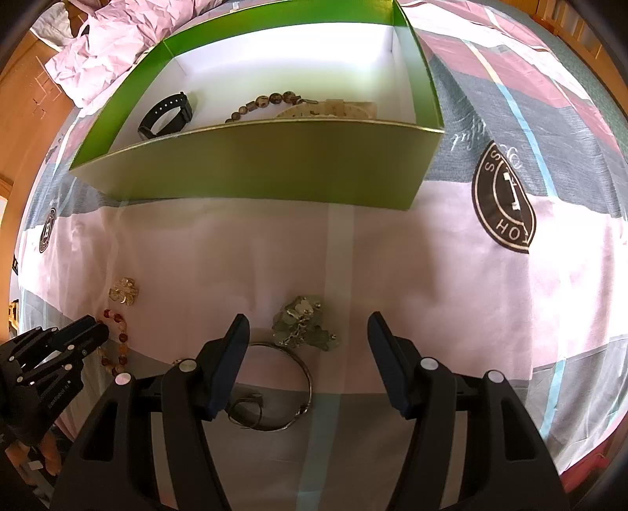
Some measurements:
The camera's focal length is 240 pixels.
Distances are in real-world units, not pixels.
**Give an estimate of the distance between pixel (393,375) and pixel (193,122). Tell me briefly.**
Somewhere around 25.4 cm.

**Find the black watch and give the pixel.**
(167,114)

